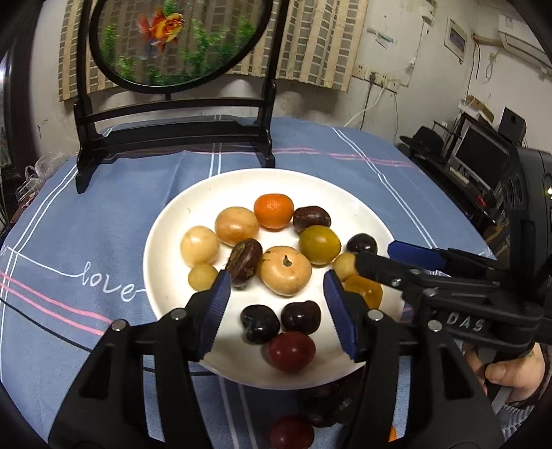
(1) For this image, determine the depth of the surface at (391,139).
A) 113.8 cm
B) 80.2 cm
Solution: A)
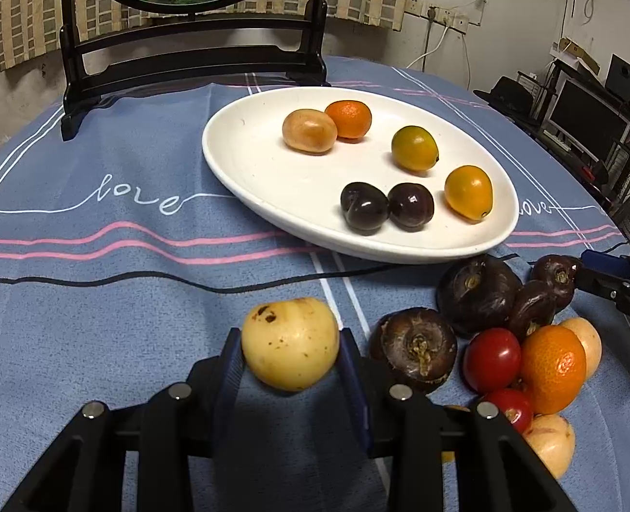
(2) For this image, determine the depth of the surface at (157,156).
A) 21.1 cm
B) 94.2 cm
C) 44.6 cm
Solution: A)
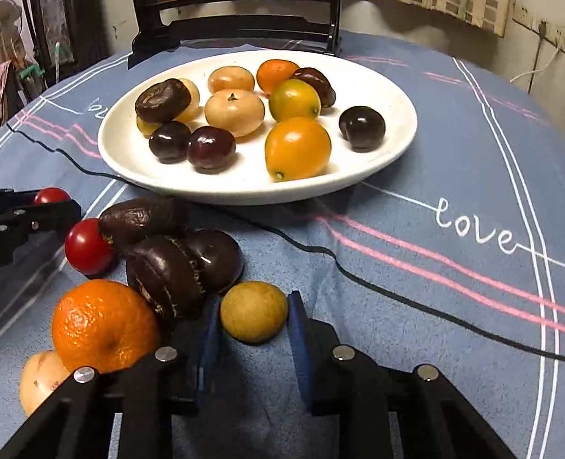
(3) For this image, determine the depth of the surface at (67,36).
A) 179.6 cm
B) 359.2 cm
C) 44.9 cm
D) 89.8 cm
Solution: D)
